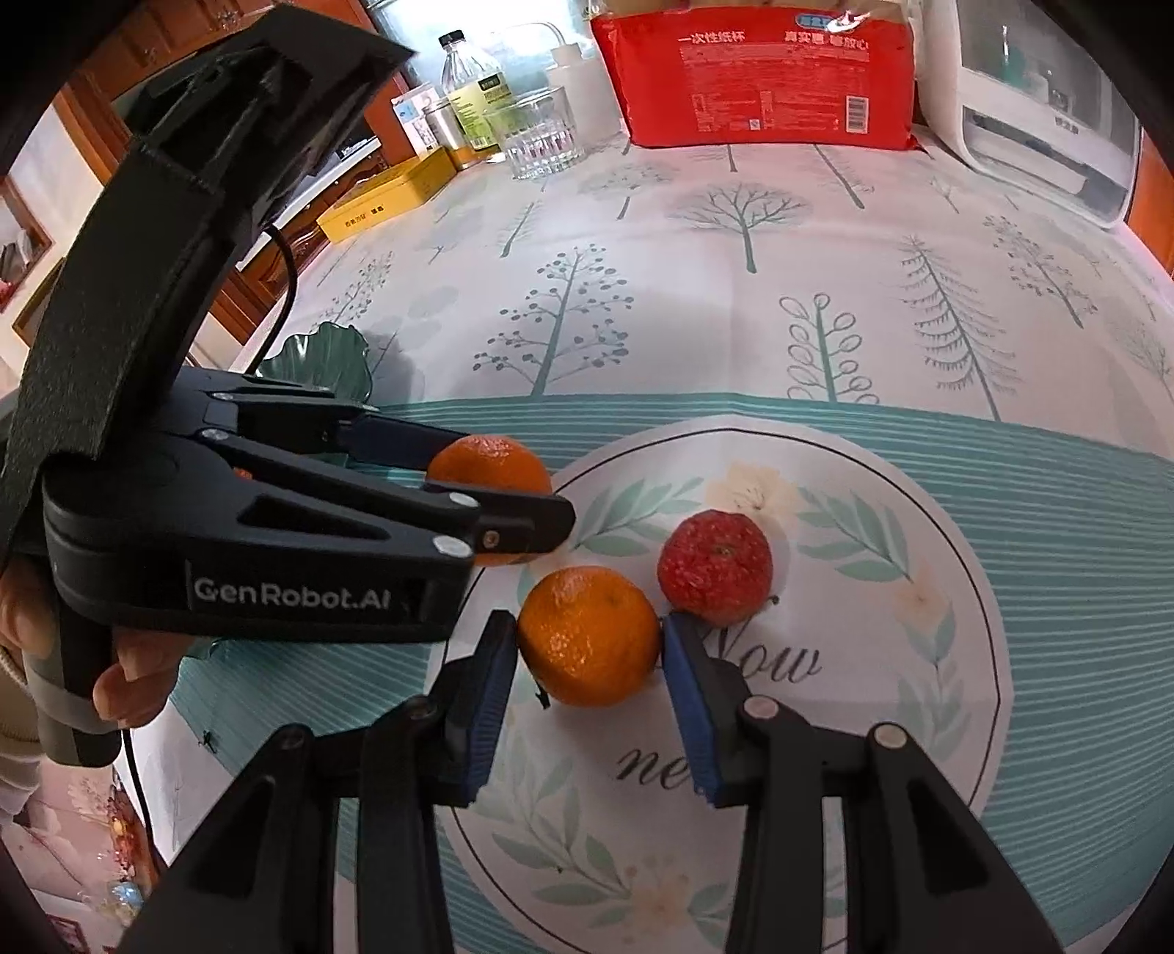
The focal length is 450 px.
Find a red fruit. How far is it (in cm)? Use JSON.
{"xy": [716, 566], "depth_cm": 11.4}
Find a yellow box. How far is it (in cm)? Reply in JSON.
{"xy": [389, 195], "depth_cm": 40.3}
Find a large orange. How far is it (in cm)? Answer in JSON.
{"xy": [489, 459], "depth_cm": 14.1}
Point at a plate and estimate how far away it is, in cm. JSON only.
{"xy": [918, 661], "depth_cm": 10.5}
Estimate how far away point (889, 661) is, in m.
0.109
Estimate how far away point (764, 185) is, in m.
0.245
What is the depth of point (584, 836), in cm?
11.0
